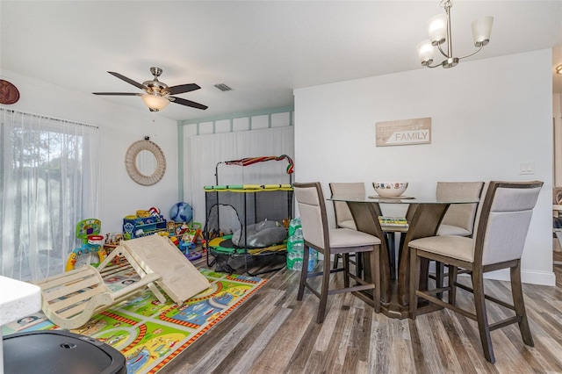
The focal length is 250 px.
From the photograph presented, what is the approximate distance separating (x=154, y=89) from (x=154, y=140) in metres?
2.34

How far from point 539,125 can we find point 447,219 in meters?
1.39

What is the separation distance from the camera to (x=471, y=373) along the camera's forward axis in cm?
137

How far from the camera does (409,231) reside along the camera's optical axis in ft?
6.34

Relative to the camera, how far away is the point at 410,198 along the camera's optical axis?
6.73 feet

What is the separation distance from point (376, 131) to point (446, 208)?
1.50 m

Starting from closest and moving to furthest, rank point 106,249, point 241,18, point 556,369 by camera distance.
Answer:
point 556,369 < point 241,18 < point 106,249

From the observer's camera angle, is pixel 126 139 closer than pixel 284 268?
No

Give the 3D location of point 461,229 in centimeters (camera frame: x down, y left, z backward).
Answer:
(41, -174, -238)

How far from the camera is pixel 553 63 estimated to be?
9.76 ft

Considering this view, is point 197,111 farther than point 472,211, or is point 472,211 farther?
point 197,111

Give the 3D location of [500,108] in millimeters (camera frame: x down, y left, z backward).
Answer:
(-873, -2434, -2752)

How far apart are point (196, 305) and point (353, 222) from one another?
68.8 inches

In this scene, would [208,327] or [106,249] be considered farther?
[106,249]

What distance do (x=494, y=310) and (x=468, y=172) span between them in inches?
58.9

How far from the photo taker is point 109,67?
2.84m

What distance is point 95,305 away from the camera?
5.98 ft

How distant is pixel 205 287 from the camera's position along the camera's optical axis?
2.46 metres

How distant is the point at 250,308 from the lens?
2.14m

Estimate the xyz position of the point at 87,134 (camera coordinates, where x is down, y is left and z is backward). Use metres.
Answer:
(-0.76, 2.82, -3.61)

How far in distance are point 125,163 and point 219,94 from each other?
201 centimetres

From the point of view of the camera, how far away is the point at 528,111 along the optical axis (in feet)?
8.75

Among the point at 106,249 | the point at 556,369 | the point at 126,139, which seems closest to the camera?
the point at 556,369
